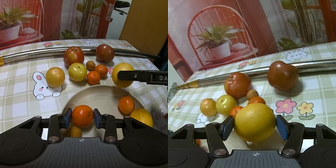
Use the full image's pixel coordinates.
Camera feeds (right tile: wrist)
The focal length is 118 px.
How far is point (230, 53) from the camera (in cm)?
71.1
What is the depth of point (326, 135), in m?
0.07
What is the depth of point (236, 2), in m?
0.49
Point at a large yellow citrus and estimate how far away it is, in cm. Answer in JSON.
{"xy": [255, 118], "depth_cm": 12.2}
